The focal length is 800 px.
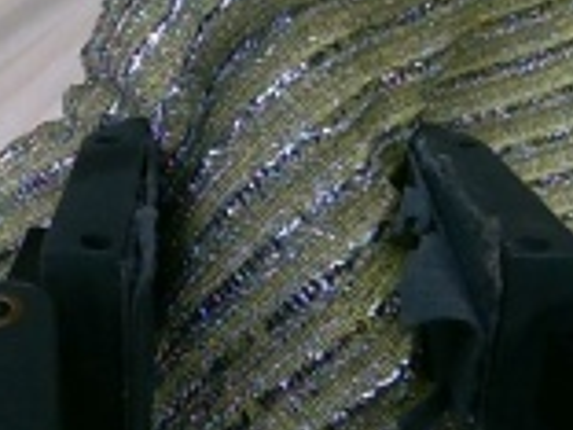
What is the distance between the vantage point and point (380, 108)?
100mm

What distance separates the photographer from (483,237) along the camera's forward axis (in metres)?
0.081

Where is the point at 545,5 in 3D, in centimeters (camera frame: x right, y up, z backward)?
(3.4, 2.8, -10.8)

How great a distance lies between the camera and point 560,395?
8.1cm

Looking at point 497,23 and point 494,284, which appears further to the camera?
point 497,23

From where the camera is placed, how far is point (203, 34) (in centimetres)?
10.0

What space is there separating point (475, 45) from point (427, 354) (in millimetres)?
41

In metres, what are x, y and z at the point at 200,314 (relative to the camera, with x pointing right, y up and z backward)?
(-0.010, -0.012, -0.096)

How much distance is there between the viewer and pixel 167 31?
0.337 ft

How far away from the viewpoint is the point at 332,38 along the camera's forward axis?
9.9 cm

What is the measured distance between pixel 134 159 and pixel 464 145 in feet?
0.129

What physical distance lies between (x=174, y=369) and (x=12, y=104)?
0.144 metres

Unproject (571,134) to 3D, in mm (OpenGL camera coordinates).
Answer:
(37, 11, -107)

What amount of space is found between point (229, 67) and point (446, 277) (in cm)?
3.7

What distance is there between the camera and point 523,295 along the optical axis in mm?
77

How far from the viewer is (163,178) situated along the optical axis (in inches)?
3.95

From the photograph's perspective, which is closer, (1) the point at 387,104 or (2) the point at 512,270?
(2) the point at 512,270

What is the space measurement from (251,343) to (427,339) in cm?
2.0

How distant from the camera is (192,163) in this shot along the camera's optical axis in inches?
3.90
